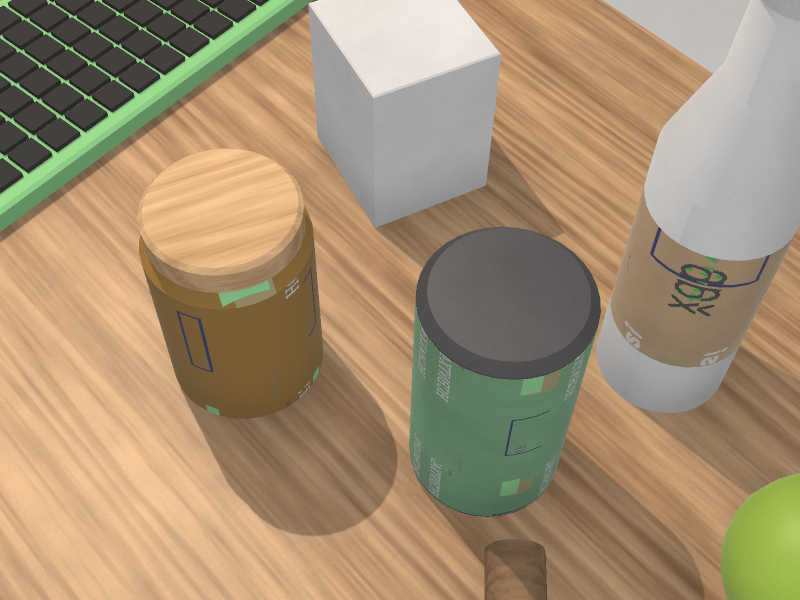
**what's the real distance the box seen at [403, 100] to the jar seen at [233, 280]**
13.6 centimetres.

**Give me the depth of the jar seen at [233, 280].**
40.0 centimetres.

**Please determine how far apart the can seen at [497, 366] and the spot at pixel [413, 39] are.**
19.9 centimetres.

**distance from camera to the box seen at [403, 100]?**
48.7 centimetres.

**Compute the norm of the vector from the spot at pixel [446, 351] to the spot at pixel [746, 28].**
14.3 centimetres.

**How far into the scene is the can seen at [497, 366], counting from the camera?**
36.3 centimetres.

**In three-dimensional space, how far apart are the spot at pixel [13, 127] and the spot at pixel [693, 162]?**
36.3 centimetres.

